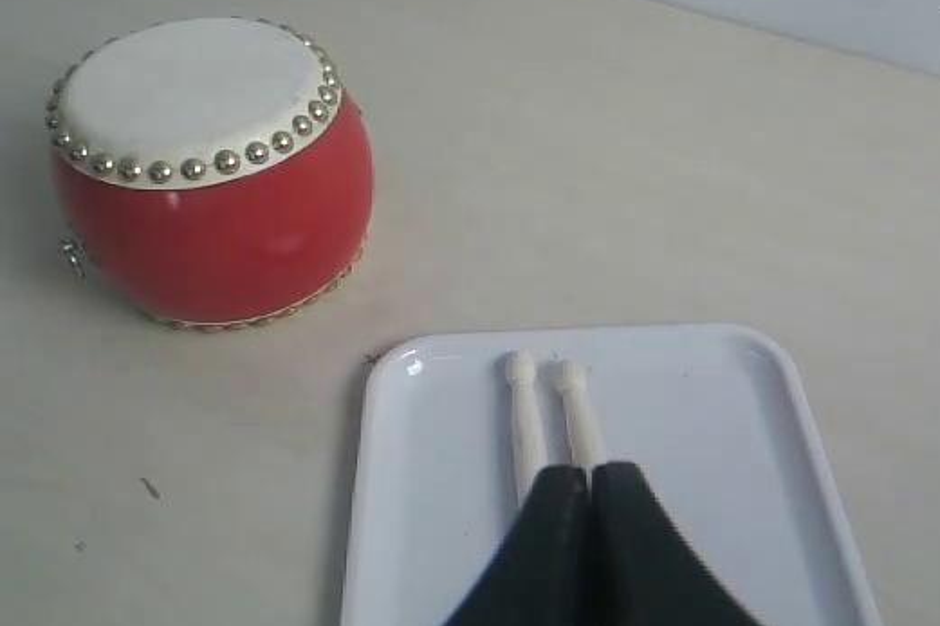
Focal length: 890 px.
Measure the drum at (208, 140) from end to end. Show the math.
Actual span: about 14.3 cm
Opposite edges: (193, 21), (232, 325)
Span in the image = sqrt((232 - 193)^2 + (325 - 21)^2) = 306 px
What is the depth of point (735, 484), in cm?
37.7
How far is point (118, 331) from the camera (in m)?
0.431
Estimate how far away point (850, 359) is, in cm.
43.0
